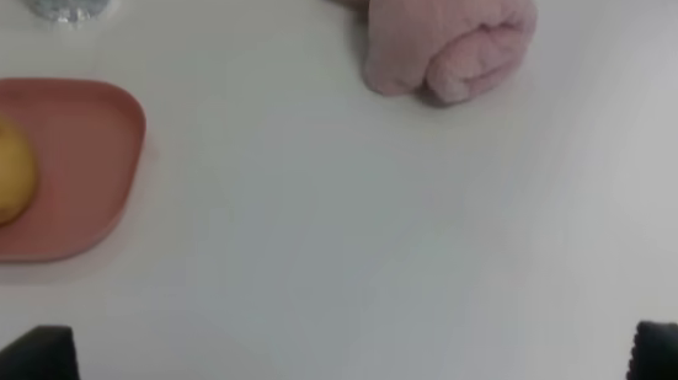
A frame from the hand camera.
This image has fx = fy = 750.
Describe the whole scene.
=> A white surface holds a reddish-pink plate with a rounded yellow object at the left and a rolled, soft pink cloth at the top. Part of a clear, shiny object shows in the top left corner. Black gripper tips are visible in the two bottom corners, and the middle of the surface is empty.
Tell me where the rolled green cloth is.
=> The rolled cloth is pink, not green, and it lies at the top of the view, right of center.
Distance, please: fingertips to the point at (x=430, y=3). In centimeters, please.
=> 37.7 centimeters.
If we only count the gripper's forward direction, how far is the pink plate at (x=85, y=158) from the fingertips? In centimeters, please.
=> 35.0 centimeters.
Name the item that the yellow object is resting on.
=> A reddish-pink plate
Tell me which way, left or right, the TCP should go for the pink plate at (x=85, y=158).
=> Left.
